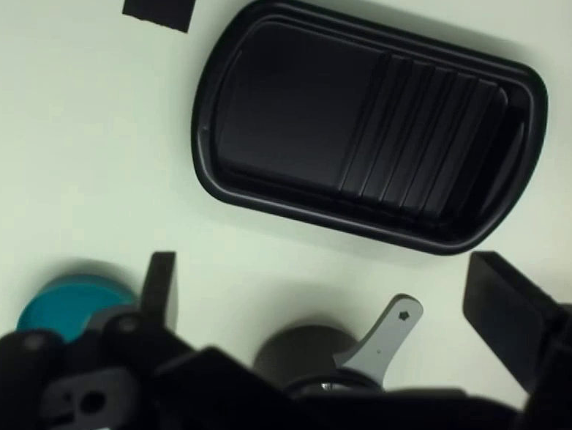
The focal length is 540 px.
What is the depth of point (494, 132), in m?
0.414
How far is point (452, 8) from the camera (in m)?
0.391
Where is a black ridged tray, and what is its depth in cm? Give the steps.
Location: (366, 127)
Opposite edges: (198, 83), (531, 177)
Size in the image = √((531 - 198)² + (177 - 83)²) = 346 px
Real size ≈ 25.6 cm
Distance = focal length × real size / size in the image = 540 × 25.6 / 346 = 40.0 cm
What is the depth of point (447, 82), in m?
0.400
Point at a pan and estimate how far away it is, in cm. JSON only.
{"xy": [74, 305], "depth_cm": 46.6}
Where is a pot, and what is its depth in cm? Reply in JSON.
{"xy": [304, 349], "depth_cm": 43.7}
